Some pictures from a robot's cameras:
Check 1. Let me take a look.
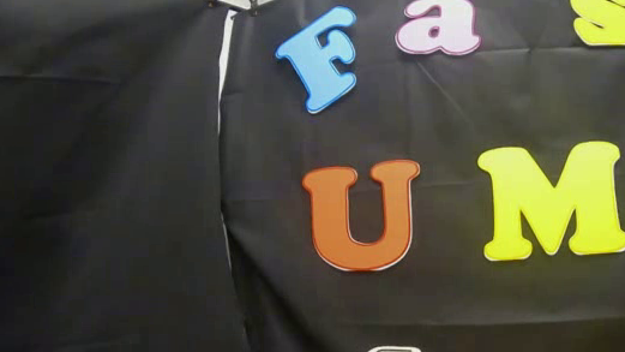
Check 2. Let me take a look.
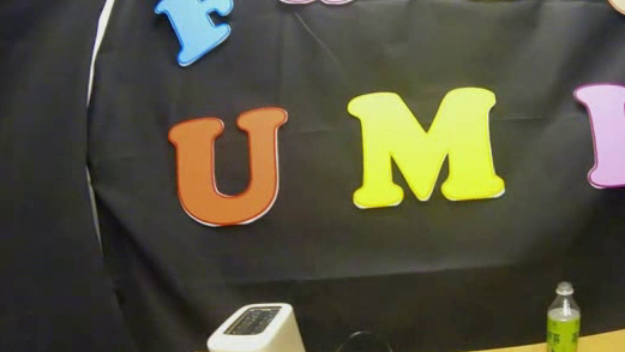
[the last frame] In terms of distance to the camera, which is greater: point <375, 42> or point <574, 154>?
Point <375, 42>.
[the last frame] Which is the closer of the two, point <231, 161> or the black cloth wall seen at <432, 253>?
The black cloth wall seen at <432, 253>.
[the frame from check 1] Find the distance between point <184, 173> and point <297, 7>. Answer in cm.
71 centimeters.
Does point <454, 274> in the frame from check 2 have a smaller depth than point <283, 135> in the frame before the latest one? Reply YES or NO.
YES.
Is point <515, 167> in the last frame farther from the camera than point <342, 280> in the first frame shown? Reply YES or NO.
NO.
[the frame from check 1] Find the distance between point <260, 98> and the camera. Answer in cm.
121 centimeters.
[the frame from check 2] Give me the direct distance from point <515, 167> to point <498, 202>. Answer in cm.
10 centimeters.
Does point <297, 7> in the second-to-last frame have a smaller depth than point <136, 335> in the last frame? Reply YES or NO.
NO.
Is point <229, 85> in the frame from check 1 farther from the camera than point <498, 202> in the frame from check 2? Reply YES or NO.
YES.
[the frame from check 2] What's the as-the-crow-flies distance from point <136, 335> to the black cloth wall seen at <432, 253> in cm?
87 centimeters.
